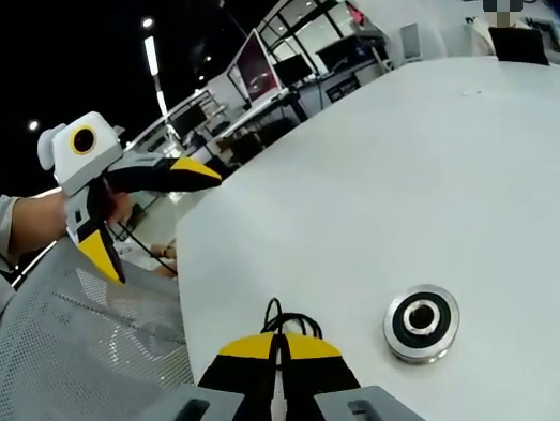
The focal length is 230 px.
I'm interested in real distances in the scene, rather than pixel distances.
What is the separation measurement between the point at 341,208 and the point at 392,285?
112 mm

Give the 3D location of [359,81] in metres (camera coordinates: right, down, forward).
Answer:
(0.763, -1.251, 1.841)

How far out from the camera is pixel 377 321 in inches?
4.64

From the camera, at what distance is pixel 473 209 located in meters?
0.131

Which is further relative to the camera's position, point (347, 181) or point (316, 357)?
point (347, 181)

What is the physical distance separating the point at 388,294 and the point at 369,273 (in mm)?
24

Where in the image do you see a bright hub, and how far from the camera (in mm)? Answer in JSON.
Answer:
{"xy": [422, 321], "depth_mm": 85}

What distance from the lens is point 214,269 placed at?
0.267 meters

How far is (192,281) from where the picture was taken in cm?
27.3

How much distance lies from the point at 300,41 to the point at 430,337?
439.7 cm

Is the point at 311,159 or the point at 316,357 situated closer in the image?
the point at 316,357

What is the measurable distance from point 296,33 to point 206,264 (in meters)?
4.338

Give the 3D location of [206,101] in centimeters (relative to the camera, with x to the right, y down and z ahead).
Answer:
(-155.3, -232.2, 421.0)

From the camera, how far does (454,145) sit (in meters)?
0.201

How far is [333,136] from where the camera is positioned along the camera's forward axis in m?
0.421

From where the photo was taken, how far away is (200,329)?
0.191 metres

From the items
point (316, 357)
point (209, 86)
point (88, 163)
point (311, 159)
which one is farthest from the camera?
point (209, 86)

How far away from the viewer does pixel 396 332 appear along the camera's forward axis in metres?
0.091

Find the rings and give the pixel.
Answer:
(287,321)
